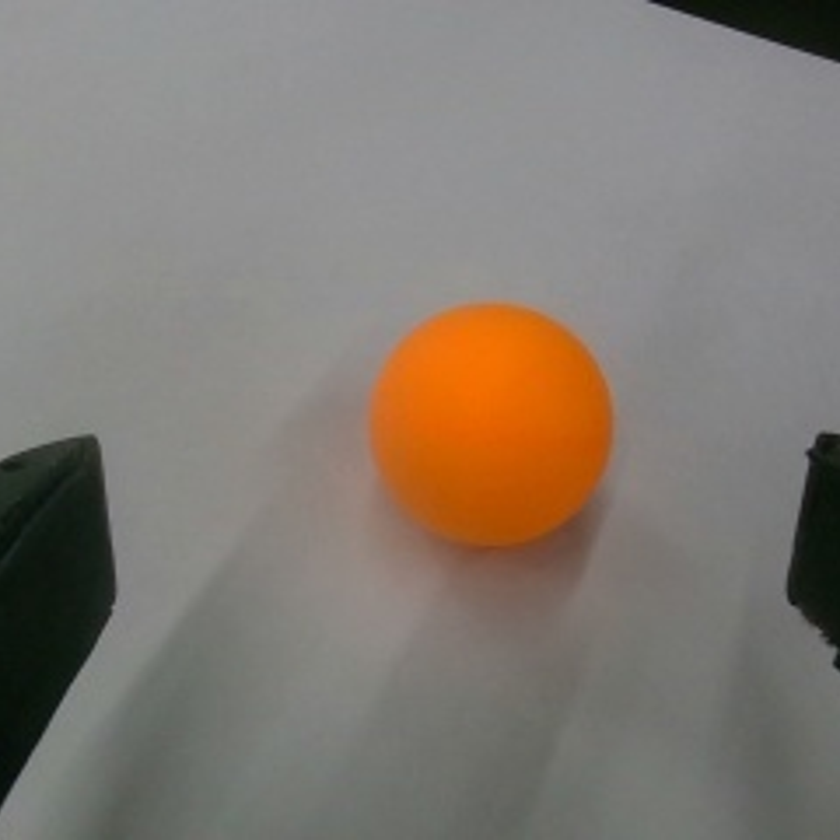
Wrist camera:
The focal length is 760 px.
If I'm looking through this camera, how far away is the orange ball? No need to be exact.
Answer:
0.11 m
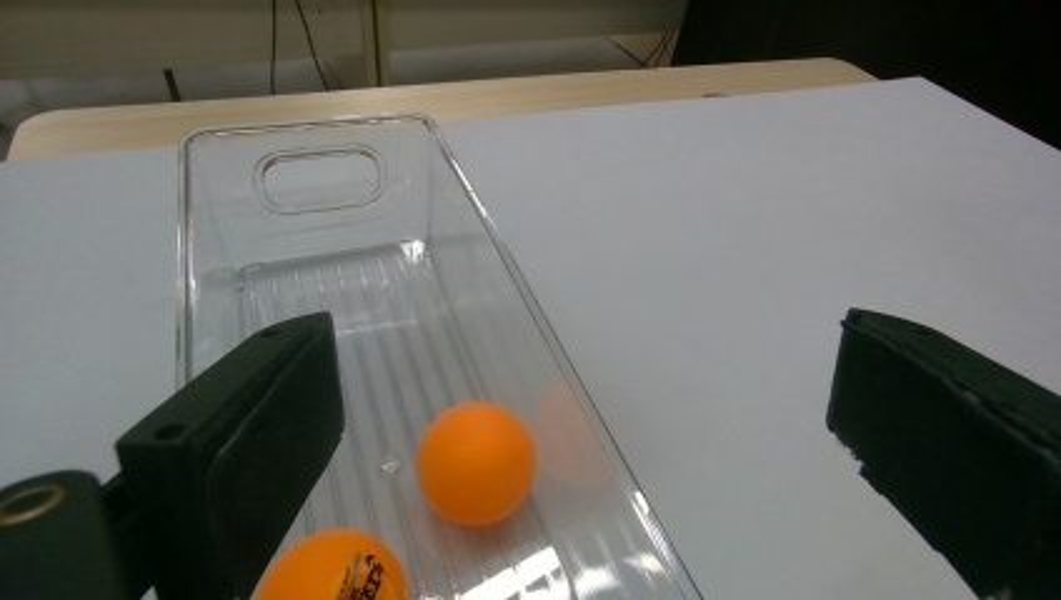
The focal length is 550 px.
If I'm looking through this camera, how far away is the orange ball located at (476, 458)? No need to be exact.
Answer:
0.17 m
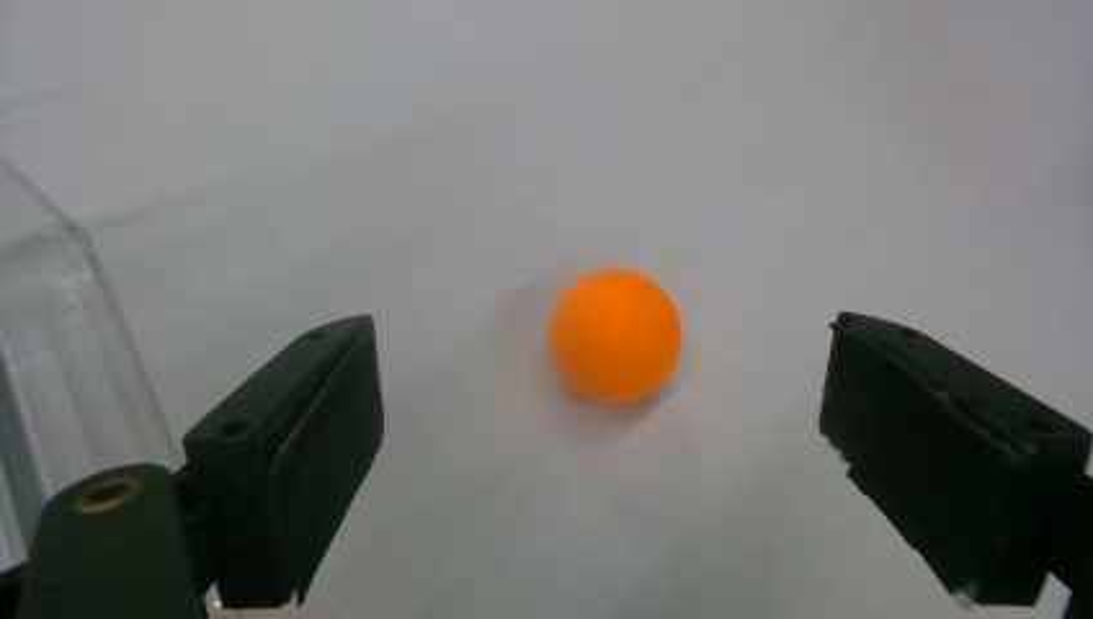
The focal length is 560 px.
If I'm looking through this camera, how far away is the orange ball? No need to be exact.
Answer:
0.15 m
